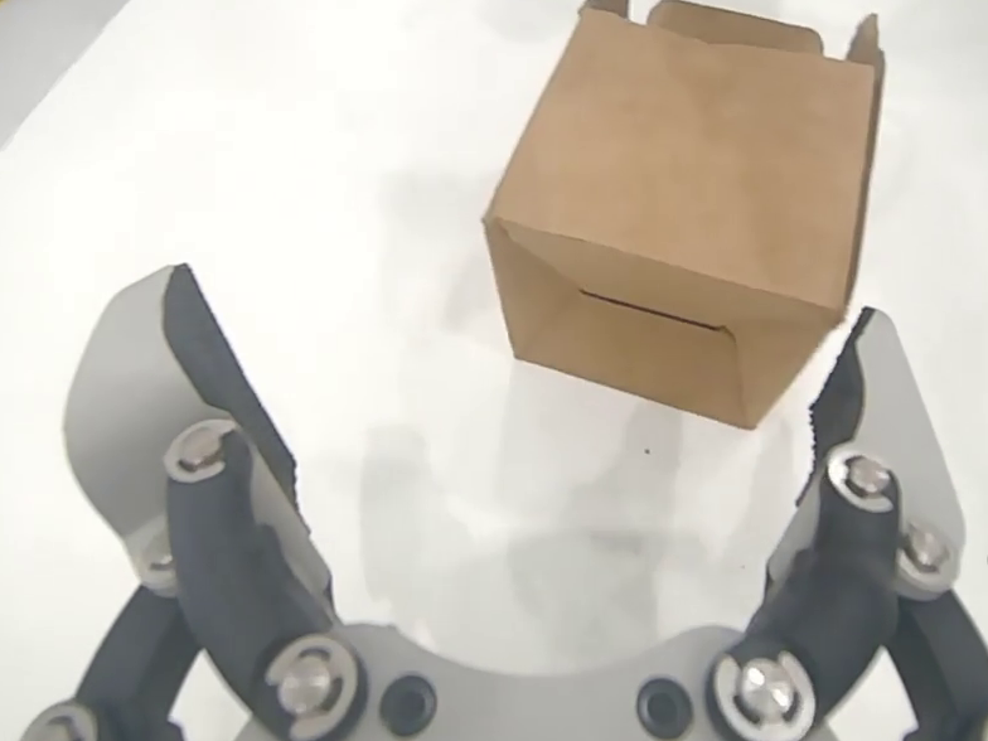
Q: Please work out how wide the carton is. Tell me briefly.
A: The physical width of the carton comes out to 8.1 cm.
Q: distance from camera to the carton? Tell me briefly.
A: From the viewpoint of this photo, the carton is 13.4 cm away.
